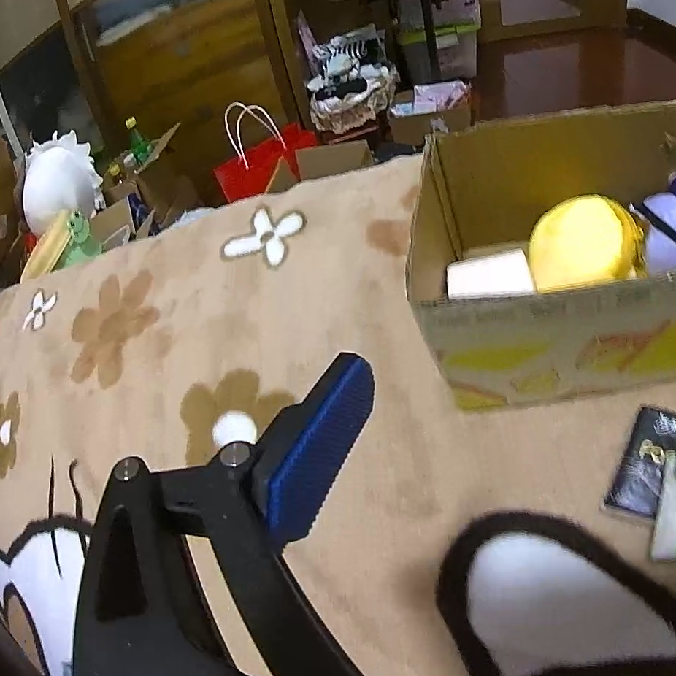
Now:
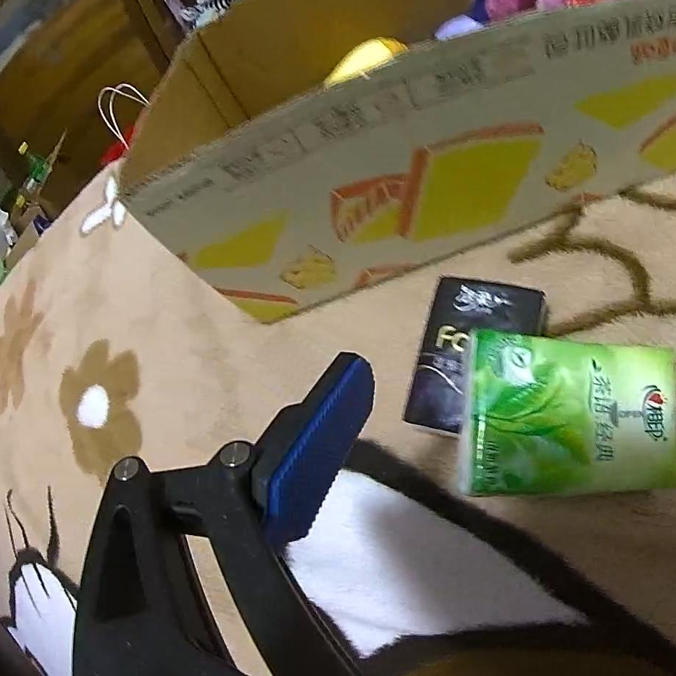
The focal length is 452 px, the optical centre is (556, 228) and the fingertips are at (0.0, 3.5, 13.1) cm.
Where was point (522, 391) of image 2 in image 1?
out of view
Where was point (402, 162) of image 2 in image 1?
[652, 326]
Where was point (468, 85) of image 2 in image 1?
out of view
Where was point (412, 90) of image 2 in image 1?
out of view
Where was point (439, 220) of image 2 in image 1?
[649, 363]
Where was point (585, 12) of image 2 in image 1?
out of view
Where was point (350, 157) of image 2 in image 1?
[622, 317]
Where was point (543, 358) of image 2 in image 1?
out of view
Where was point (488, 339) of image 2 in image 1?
out of view
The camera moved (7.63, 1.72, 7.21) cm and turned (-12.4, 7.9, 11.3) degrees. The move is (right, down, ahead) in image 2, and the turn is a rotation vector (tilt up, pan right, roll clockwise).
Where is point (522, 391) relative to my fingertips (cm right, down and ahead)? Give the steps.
Same point in image 1: out of view, so can't triangulate
Depth ≈ 12.9 cm
Right of the camera ≈ -1.0 cm
Down from the camera ≈ 4.9 cm
Offset = (right, down, depth) - fingertips = (-1.0, 4.9, 12.9) - (0.0, 3.5, 13.1) = (-1.0, 1.4, -0.2) cm
Is that point where the fingertips would close? maybe
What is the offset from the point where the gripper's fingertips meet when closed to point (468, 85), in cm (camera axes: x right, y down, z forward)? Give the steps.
Same point in image 1: out of view, so can't triangulate
Depth ≈ 13.9 cm
Right of the camera ≈ -2.9 cm
Down from the camera ≈ -4.7 cm
Offset = (right, down, depth) - fingertips = (-2.9, -4.7, 13.9) - (0.0, 3.5, 13.1) = (-2.9, -8.2, 0.8) cm
Is that point where the fingertips would close? no
